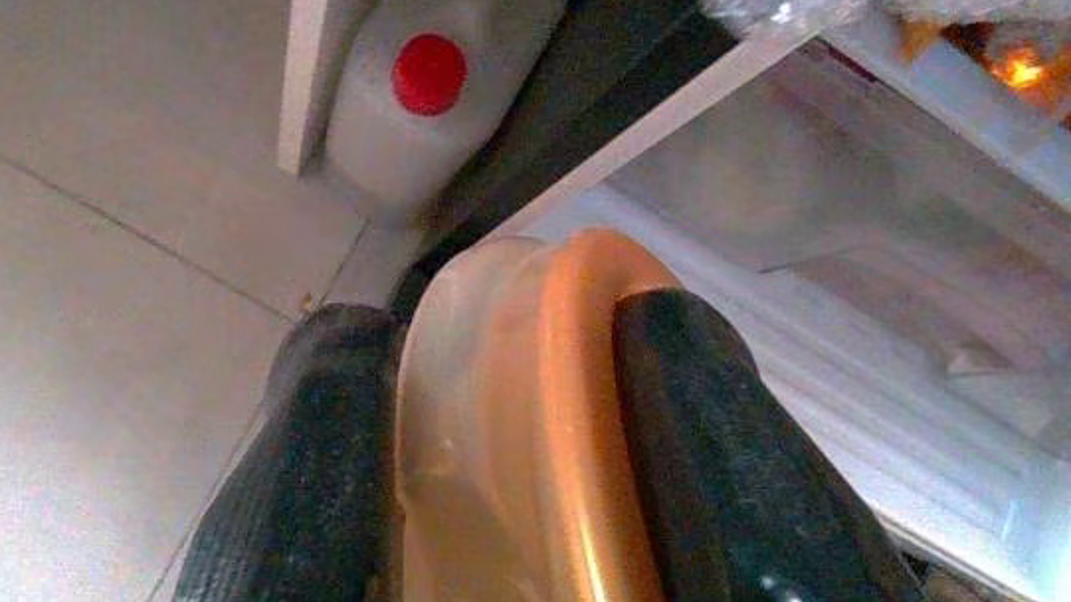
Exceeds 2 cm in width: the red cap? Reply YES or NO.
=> YES.
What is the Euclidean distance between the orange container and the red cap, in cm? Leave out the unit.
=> 41.1
